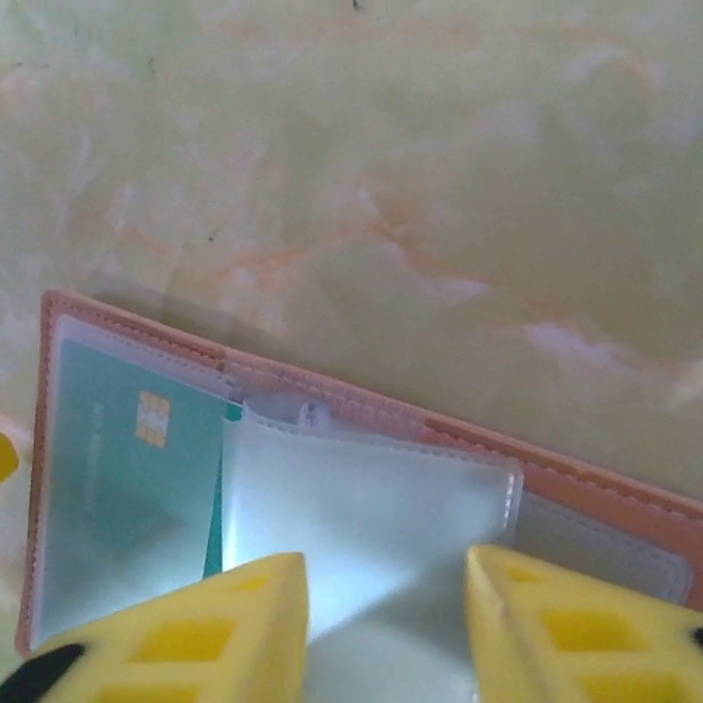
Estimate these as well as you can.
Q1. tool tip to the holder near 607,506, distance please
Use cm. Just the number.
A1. 3.7

